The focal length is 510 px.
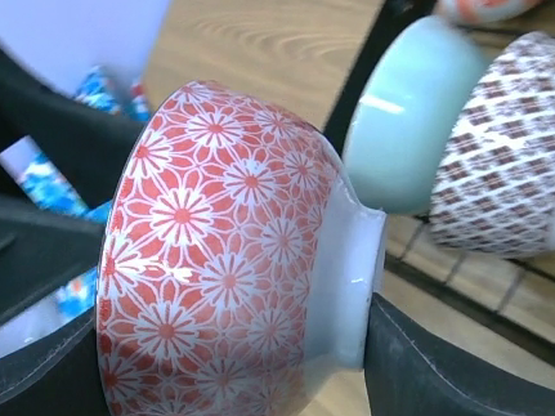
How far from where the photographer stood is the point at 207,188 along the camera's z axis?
4.46 inches

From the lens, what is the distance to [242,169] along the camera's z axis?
0.117 meters

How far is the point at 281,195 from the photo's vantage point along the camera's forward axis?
0.388 feet

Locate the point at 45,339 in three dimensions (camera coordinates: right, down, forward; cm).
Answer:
(-4.9, 2.8, 10.4)

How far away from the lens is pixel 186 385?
4.32 inches

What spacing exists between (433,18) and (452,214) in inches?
4.47

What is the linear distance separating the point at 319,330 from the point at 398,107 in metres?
0.161

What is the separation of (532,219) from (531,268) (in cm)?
9.5

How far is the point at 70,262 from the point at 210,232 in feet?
0.283

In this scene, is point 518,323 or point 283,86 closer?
point 518,323

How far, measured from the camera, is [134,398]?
0.111 metres

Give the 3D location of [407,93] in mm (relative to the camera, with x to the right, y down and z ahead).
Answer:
(64, -56, 254)

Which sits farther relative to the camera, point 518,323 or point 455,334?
point 455,334

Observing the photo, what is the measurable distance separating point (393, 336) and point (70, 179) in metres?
0.215

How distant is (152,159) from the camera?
0.114 m

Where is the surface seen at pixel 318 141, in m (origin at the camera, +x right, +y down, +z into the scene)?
(0.011, -0.018, 0.140)

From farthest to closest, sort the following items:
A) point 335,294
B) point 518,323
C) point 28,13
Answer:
point 28,13, point 518,323, point 335,294

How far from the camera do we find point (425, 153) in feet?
0.850

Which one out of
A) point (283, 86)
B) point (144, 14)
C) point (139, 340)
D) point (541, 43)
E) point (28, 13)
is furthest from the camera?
point (144, 14)

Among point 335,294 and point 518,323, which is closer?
point 335,294

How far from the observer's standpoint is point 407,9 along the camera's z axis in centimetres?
34.0

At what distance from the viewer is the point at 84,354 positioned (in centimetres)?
10.5

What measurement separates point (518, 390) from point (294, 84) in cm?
43.3
